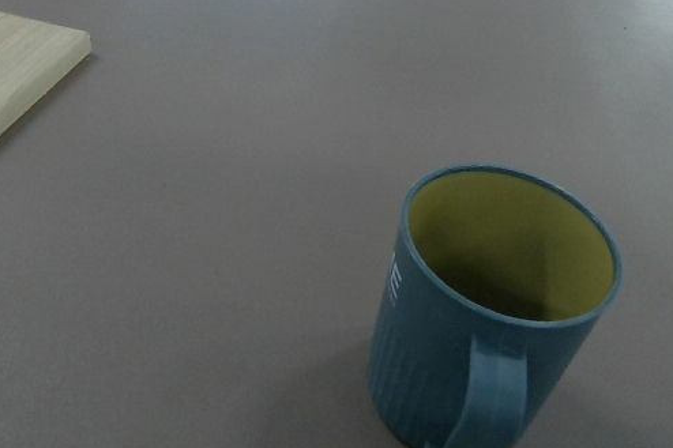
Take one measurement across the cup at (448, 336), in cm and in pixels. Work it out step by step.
Actual size ≈ 11.9 cm
Opposite edges: (388, 425), (551, 186)
Apparent size = √((551 − 388)² + (425 − 186)²) = 289 px
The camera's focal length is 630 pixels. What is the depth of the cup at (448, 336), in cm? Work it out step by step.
Depth = focal length × actual size / apparent size = 630 × 11.9 / 289 = 25.9 cm
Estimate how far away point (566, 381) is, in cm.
29.9
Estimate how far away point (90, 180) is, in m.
0.36
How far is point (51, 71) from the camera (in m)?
0.42
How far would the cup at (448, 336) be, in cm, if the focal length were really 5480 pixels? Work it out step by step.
Depth = focal length × actual size / apparent size = 5480 × 11.9 / 289 = 225.6 cm
